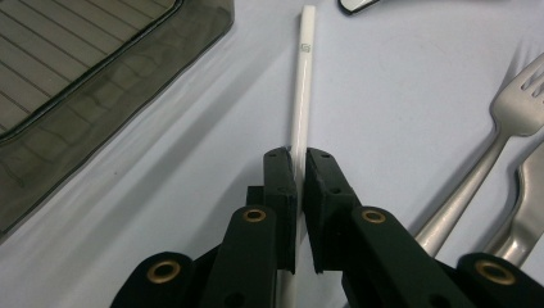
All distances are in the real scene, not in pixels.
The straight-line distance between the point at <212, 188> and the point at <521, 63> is 17 centimeters.
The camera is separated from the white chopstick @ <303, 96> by 13 centimeters.
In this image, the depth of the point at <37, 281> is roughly 9 centimeters.
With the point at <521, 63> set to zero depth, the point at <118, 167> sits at -3 centimeters.
